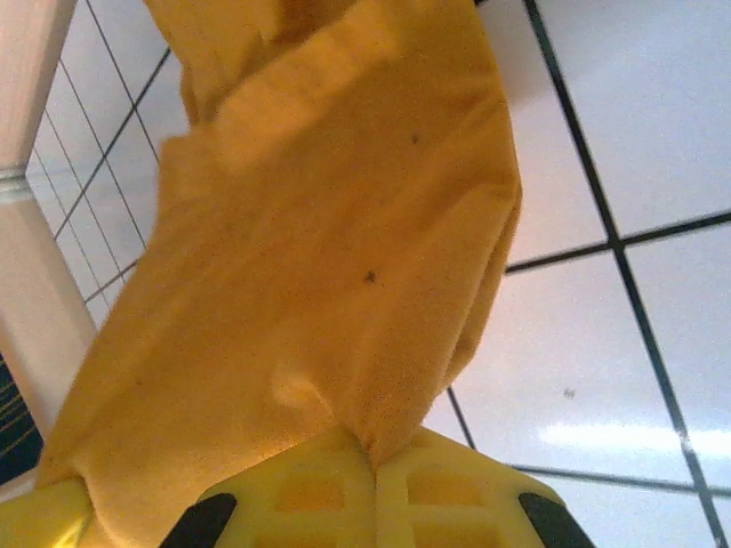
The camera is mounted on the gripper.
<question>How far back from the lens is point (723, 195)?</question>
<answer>approx. 134 millimetres</answer>
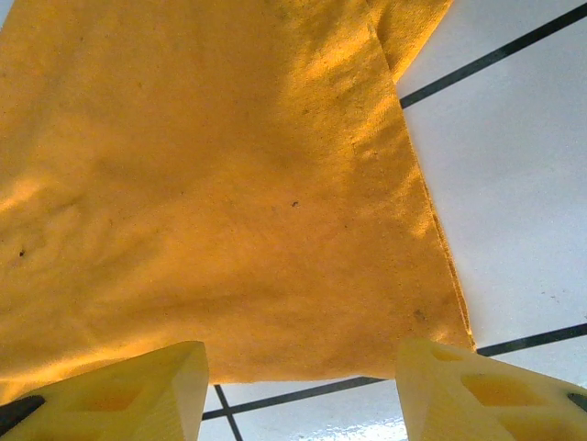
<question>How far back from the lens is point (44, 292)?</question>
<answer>approx. 215 millimetres</answer>
